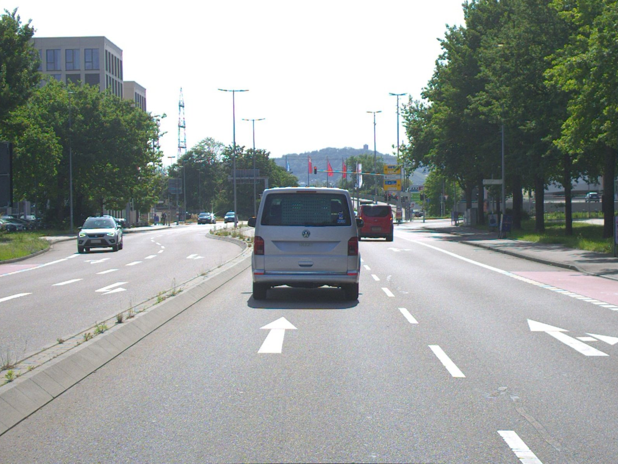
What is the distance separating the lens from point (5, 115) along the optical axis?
6357 centimetres

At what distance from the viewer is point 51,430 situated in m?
9.32

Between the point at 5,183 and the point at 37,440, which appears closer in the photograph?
the point at 37,440

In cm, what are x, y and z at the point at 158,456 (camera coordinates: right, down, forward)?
(-95, 140, 836)

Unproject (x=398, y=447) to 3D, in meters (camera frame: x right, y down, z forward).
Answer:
(0.59, 1.41, 8.71)

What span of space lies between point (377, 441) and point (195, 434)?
1.26m

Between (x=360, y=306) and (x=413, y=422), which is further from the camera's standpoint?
(x=360, y=306)

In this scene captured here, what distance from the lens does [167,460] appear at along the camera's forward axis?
27.0 ft

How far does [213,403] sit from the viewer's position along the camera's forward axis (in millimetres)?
10627

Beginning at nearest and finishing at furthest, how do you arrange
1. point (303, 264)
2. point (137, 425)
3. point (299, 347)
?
point (137, 425)
point (299, 347)
point (303, 264)

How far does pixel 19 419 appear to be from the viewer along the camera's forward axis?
933 centimetres

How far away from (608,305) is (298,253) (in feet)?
18.3

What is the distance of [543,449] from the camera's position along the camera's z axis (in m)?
8.68

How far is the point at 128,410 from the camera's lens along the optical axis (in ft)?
33.6

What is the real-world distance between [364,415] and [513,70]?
54.2 meters

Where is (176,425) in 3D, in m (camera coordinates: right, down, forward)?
(-0.95, 1.37, 9.50)

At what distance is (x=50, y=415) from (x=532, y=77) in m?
54.1

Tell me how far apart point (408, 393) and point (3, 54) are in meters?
48.8

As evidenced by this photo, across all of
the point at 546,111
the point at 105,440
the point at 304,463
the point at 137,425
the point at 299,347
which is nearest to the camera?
the point at 304,463

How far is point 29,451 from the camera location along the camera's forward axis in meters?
8.38

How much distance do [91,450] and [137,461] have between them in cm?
49

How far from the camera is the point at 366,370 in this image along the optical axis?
1306cm

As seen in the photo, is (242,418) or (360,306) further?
(360,306)
